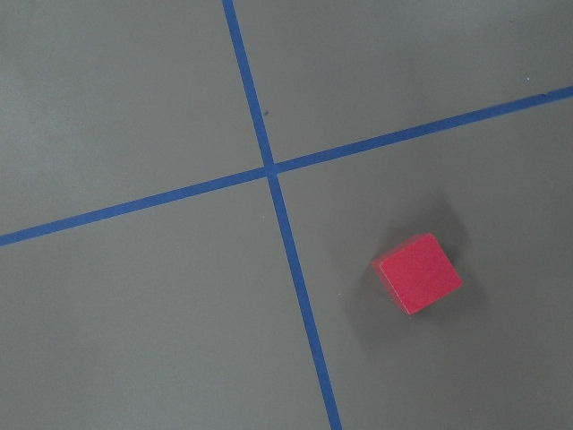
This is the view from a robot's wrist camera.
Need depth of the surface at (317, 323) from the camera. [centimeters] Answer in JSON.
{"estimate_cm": 38.8}
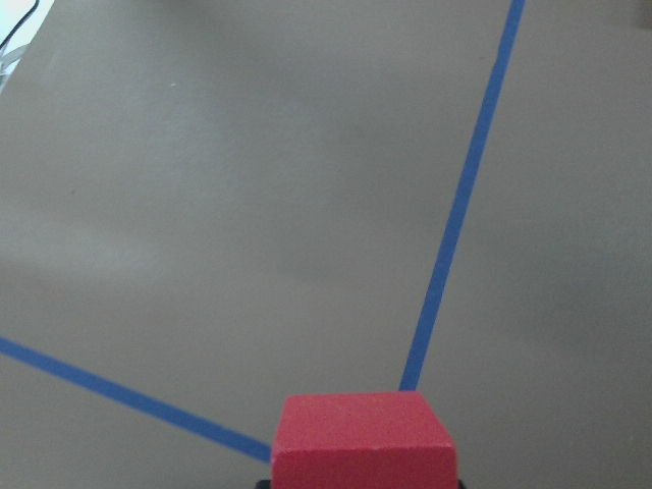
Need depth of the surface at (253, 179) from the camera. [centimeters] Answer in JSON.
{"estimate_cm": 35.0}
